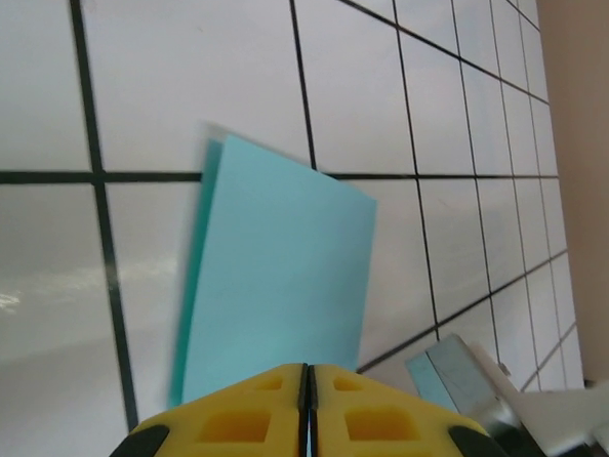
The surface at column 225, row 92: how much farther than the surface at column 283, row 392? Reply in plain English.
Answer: Just about 0.088m.
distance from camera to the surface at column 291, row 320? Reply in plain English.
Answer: 0.177m.
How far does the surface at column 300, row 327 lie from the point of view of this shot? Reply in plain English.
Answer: 0.180m or so.
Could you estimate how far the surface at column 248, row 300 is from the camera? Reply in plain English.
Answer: 0.161m from the camera.
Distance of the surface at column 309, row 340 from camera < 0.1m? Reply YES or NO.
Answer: NO
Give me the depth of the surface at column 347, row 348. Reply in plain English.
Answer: Somewhere near 0.202m.
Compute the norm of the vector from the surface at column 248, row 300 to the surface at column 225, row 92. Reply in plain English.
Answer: It comes to 0.084m.
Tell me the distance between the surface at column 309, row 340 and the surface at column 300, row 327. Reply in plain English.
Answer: approx 0.008m
